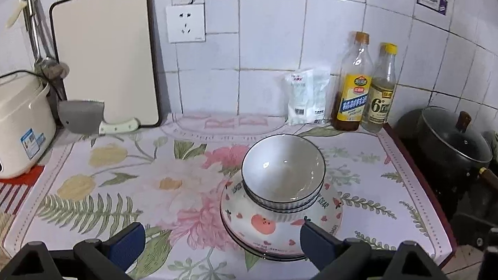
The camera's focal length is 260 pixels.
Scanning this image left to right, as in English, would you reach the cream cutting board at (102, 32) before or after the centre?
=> before
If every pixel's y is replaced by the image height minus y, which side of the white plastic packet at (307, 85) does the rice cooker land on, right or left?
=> left
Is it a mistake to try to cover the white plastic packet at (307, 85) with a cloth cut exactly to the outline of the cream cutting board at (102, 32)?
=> no
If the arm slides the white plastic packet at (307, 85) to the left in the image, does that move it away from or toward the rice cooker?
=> toward
